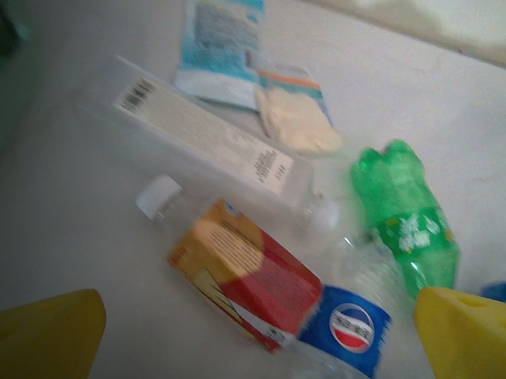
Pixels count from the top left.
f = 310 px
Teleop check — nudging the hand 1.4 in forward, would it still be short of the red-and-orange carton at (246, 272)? yes
